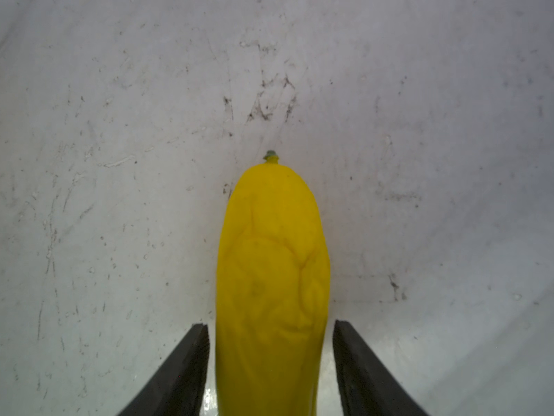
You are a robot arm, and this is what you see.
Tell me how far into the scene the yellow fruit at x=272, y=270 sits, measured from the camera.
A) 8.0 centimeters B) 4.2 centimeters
A
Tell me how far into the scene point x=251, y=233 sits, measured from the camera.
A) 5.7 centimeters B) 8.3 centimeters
B
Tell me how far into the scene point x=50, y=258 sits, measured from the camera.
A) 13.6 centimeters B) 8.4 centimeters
A
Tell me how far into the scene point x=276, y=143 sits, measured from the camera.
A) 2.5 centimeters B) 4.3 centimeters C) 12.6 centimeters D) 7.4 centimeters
C
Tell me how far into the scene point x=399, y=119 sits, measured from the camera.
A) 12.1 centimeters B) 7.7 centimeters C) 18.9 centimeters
A
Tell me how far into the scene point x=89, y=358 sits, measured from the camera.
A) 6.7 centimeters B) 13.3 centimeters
B
